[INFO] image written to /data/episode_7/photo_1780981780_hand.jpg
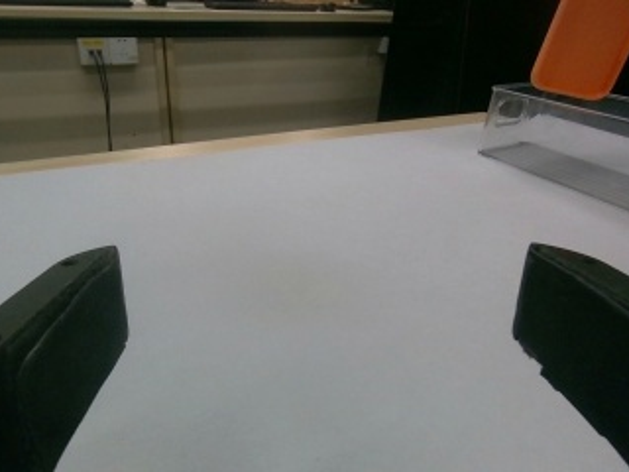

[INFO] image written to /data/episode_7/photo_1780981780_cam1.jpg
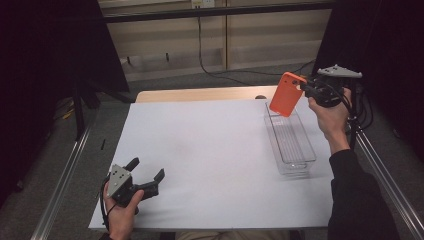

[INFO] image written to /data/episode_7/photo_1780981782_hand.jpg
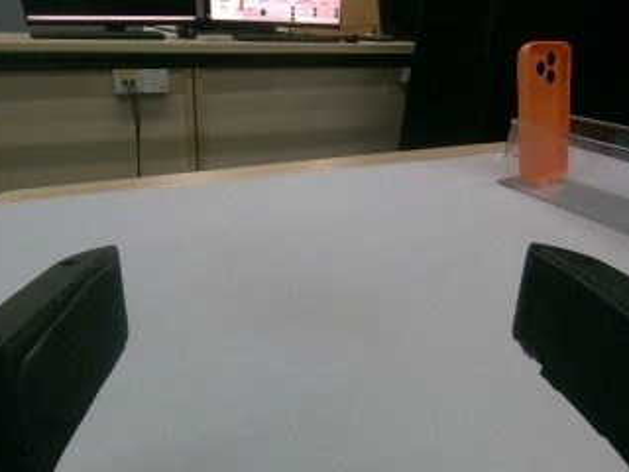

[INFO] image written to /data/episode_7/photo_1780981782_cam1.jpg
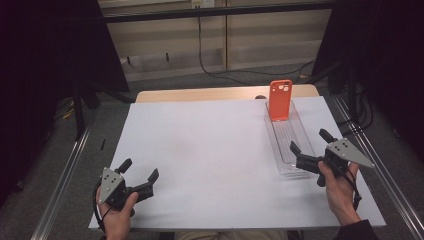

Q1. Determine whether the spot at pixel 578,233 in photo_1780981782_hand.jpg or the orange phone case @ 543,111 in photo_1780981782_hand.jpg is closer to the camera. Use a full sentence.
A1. Looking at the spot at pixel 578,233 in photo_1780981782_hand.jpg and the orange phone case @ 543,111 in photo_1780981782_hand.jpg, what sits nearer the lens is the spot at pixel 578,233 in photo_1780981782_hand.jpg.

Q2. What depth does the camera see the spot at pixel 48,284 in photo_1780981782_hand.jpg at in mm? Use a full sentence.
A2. Relative to the camera, the spot at pixel 48,284 in photo_1780981782_hand.jpg sits at a depth of 71 mm.

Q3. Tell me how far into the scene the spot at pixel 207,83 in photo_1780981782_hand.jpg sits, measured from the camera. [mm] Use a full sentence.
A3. The spot at pixel 207,83 in photo_1780981782_hand.jpg is at a depth of 1477 mm.

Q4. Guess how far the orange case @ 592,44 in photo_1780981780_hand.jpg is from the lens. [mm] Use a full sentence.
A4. The orange case @ 592,44 in photo_1780981780_hand.jpg is at a depth of 416 mm.

